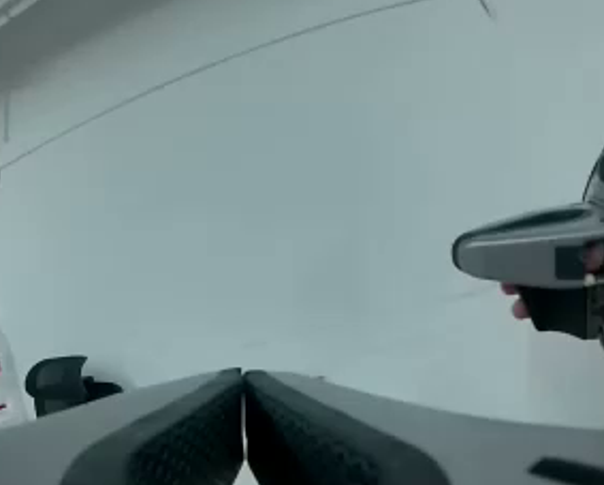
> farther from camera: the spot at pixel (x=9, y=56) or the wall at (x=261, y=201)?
the spot at pixel (x=9, y=56)
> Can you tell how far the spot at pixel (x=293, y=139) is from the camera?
around 110.5 centimeters
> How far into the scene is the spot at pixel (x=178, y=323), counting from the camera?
around 113.5 centimeters
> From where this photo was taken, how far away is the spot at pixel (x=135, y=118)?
around 117.6 centimeters
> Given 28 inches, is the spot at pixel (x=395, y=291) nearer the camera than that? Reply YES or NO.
NO
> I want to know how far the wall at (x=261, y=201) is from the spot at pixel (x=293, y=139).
around 24.9 centimeters
